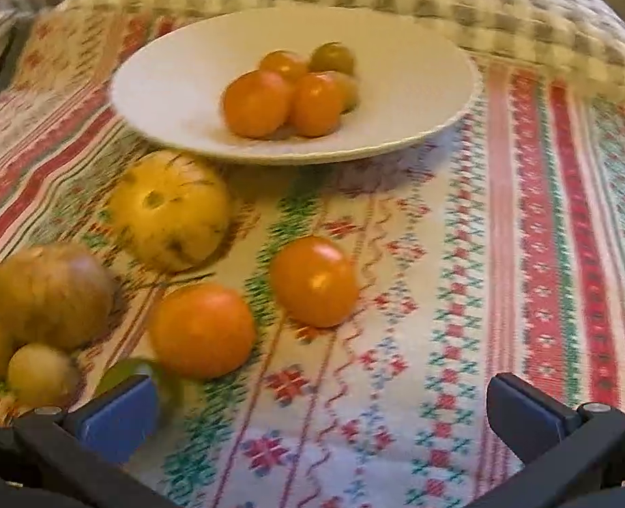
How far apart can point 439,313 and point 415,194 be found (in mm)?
75

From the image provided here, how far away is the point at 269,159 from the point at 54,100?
0.255 m

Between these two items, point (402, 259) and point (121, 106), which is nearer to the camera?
point (402, 259)

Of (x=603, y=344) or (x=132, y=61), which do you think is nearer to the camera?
(x=603, y=344)

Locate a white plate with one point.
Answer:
(407, 96)

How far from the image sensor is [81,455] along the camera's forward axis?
0.072m

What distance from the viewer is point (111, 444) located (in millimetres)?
98

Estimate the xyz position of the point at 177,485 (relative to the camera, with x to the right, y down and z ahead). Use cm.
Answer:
(-4.5, 7.7, 15.2)

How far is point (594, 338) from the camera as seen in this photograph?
195mm

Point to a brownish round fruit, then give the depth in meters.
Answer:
(51, 295), 0.169 meters

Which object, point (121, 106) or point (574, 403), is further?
point (121, 106)

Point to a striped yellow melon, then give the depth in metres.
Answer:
[173,208], 0.199 metres

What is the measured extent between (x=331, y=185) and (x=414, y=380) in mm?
117

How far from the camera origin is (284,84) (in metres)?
0.256

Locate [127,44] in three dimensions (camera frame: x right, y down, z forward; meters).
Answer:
(-0.154, -0.175, 0.378)

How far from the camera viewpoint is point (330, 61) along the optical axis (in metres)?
0.300

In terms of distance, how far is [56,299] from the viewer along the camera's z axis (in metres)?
0.170

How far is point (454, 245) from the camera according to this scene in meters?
0.229

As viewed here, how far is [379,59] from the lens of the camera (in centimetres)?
31.8

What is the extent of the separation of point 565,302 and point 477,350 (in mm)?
56
